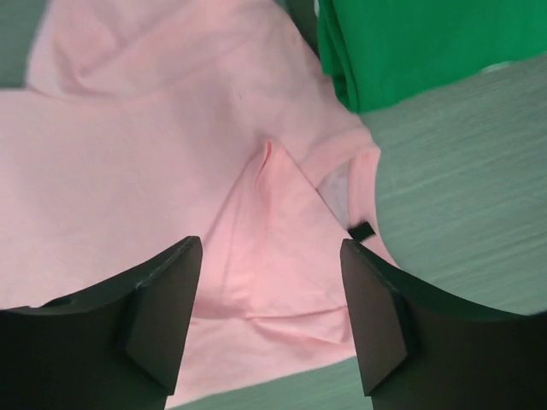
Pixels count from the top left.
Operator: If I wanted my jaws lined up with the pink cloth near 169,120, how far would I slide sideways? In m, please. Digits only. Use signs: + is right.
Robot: -0.082
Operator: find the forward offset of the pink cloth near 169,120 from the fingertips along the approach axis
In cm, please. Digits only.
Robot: 14.2
